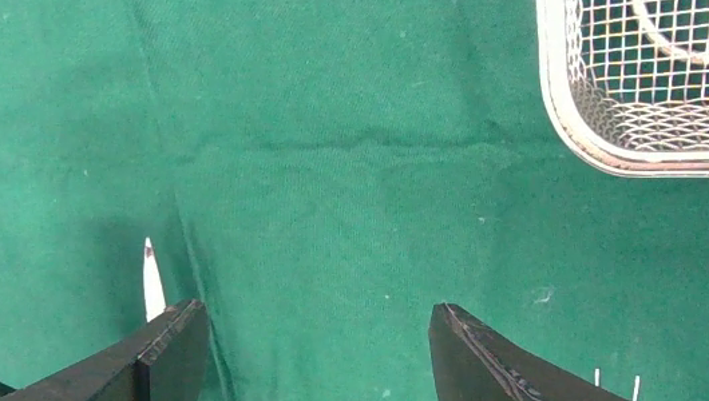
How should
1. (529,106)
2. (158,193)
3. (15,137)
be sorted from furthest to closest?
(15,137)
(158,193)
(529,106)

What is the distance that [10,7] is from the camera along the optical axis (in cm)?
31.0

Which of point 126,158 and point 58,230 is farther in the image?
point 58,230

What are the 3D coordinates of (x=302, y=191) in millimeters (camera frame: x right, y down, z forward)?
(-25, -4, 276)

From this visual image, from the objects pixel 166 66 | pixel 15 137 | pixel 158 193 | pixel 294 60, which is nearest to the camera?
pixel 294 60

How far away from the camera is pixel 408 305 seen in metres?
0.27

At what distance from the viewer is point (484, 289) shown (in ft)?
0.84

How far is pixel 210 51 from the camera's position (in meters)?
0.27

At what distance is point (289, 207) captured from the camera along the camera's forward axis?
0.28m

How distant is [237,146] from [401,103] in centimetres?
8.6

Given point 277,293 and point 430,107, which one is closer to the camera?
point 430,107

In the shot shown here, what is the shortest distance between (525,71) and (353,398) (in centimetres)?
18.5

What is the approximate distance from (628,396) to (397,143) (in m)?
0.15

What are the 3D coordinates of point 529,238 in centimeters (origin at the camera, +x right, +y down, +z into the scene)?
(7.2, 1.6, 24.2)

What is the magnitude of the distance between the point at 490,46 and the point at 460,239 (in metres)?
0.08

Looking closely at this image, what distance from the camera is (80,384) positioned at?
8.5cm

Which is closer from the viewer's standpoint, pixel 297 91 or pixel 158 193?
pixel 297 91

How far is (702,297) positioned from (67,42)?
317 millimetres

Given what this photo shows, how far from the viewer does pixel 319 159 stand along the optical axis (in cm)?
26.8

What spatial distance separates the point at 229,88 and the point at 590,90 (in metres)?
0.16

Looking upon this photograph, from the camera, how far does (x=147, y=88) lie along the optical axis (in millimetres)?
292

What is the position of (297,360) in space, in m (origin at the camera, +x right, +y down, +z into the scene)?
(-0.031, 0.087, 0.310)

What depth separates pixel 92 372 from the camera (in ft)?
0.30
